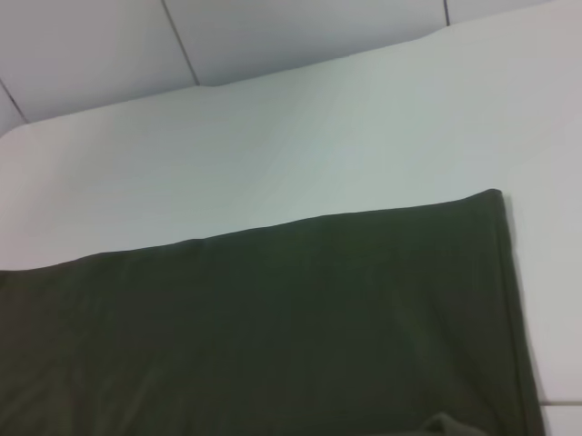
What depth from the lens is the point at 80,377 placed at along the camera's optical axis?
431 millimetres

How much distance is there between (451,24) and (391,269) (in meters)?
0.476

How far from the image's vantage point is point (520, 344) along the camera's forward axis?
336 millimetres

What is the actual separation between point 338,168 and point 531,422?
324 mm

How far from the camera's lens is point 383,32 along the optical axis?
77.1cm

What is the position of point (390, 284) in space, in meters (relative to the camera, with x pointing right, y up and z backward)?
(0.069, -0.048, -0.408)

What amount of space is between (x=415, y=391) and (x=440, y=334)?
4.6cm

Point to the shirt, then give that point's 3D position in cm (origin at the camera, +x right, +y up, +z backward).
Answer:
(272, 318), at (-1.9, -7.5, -41.8)

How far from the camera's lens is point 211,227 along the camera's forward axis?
21.63 inches

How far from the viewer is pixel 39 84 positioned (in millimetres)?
963

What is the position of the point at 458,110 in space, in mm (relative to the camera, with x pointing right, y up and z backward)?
(171, 115, -584)

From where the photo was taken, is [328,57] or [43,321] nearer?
[43,321]

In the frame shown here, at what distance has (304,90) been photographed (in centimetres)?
75.5

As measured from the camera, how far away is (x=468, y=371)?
1.087 feet

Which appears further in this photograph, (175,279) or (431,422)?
(175,279)

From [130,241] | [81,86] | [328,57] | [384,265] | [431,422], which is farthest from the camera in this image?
[81,86]

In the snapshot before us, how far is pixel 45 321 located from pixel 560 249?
43.5 cm

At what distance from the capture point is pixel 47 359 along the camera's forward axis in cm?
46.2
